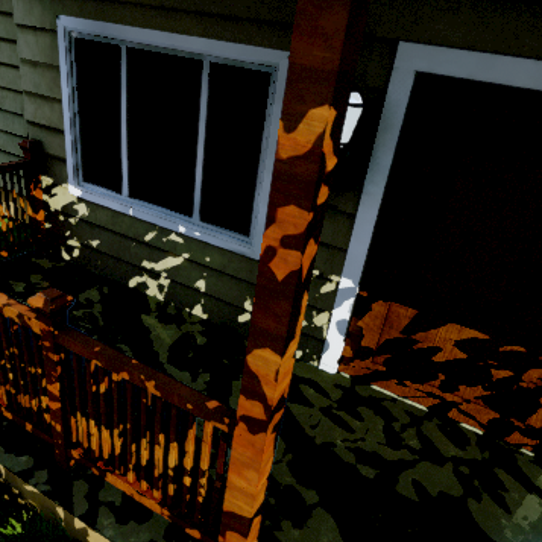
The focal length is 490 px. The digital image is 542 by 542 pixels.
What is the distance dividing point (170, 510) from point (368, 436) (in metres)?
1.45

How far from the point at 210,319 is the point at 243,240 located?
82 centimetres

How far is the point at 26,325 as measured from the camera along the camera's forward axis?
7.37 ft

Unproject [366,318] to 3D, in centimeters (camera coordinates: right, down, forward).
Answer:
(67, 35, 350)

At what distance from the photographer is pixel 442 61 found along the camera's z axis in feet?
8.95

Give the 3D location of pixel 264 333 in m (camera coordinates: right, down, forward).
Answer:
(-0.02, 0.20, 1.55)

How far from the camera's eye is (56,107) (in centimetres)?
413

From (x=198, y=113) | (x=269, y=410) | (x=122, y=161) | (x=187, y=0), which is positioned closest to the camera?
(x=269, y=410)

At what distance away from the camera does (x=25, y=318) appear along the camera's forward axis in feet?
7.31

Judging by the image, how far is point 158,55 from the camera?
11.7 ft

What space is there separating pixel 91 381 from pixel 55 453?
692 mm

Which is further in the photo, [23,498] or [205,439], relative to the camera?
[23,498]

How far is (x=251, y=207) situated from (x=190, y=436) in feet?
6.67

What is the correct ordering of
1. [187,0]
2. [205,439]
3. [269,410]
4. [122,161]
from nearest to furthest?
[269,410] → [205,439] → [187,0] → [122,161]

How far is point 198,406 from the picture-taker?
1.87m

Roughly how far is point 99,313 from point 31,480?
5.61 ft

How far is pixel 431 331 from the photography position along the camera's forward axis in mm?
3334

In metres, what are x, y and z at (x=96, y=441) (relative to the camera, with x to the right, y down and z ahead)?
(-0.90, 0.88, 2.38)

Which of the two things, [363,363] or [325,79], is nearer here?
[325,79]

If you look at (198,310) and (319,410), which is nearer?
(319,410)

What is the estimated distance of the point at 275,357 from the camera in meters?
1.56

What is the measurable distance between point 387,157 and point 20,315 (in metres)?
2.22

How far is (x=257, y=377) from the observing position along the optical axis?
5.33 ft
